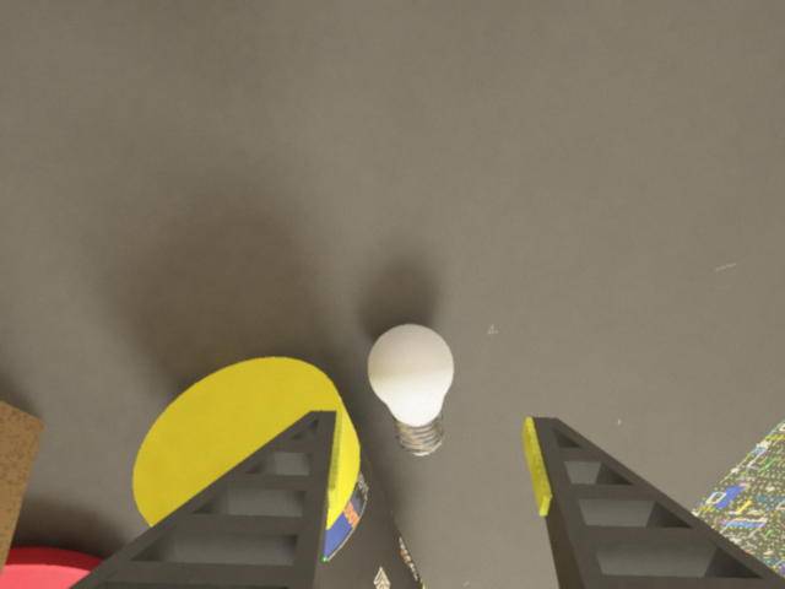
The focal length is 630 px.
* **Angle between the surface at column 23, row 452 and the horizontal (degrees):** 90°
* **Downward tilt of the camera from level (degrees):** 51°
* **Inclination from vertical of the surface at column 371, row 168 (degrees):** 90°
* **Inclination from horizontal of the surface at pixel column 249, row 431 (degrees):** 90°
